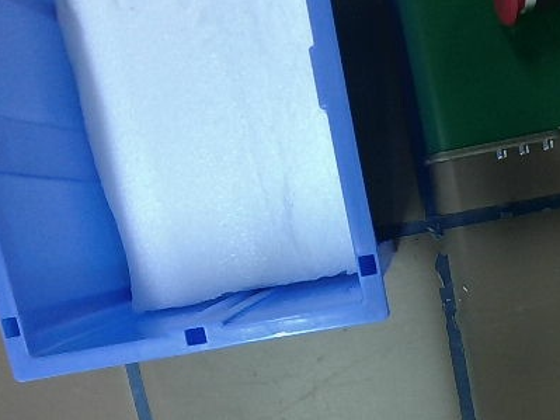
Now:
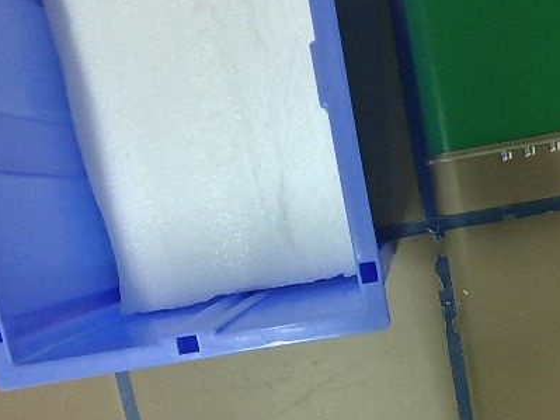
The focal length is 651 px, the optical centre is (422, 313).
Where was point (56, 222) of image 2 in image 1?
[70, 223]
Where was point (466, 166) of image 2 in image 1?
[463, 166]
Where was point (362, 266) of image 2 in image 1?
[361, 259]
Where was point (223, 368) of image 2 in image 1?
[231, 365]
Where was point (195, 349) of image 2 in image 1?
[203, 340]
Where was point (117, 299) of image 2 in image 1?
[128, 298]
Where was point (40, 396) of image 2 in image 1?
[54, 394]
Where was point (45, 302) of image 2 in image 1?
[60, 299]
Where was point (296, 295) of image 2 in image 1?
[300, 291]
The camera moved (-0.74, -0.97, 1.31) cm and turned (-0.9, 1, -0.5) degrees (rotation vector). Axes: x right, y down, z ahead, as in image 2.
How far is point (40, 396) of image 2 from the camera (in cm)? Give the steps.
Match in image 1: (54, 394)
Lens distortion: small
Corrected for the turn = (54, 394) rotated by (0.9, -1, 0.5) degrees = (39, 381)
Shift in y = 381 - 396 = -15 px
Pixels from centre = 381 - 313 = 68 px
Depth = (focal length · move down - pixels from centre · move ahead) / shift = (651 · (-0.97) - 68 · 1.31) / (-15) = (-631.47 - 89.08) / (-15) = -720.55 / (-15) = 48.0 cm
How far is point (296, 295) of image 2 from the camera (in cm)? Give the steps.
Match in image 1: (300, 291)
Lens distortion: small
Corrected for the turn = (300, 291) rotated by (0.9, -1, 0.5) degrees = (288, 280)
Shift in y = 280 - 295 = -15 px
Pixels from centre = 280 - 313 = -33 px
Depth = (focal length · move down - pixels from centre · move ahead) / shift = (651 · (-0.97) - (-33) · 1.31) / (-15) = (-631.47 - (-43.23)) / (-15) = -588.24 / (-15) = 39.2 cm
